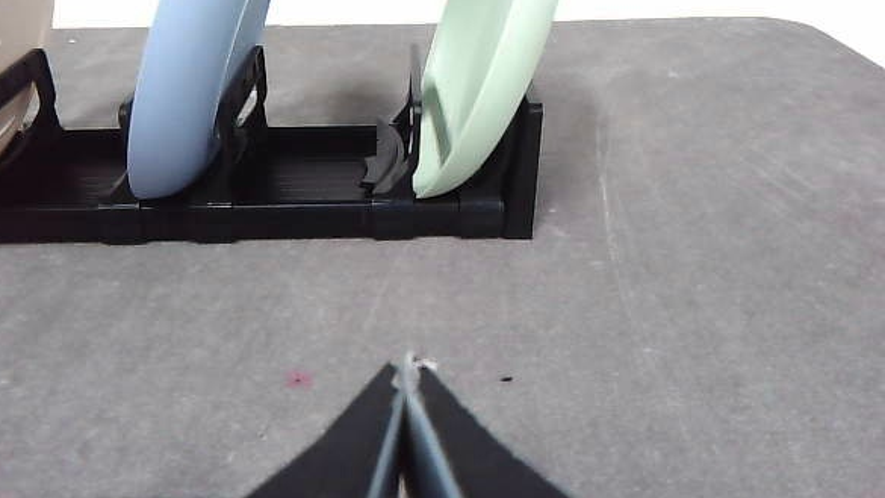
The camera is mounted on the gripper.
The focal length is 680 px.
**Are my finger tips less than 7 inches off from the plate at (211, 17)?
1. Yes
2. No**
2

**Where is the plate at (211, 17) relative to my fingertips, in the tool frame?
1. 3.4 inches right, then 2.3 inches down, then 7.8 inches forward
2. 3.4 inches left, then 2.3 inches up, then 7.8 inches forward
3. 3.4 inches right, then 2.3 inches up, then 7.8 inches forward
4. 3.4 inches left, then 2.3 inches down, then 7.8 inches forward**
2

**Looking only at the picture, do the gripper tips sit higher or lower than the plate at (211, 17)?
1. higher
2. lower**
2

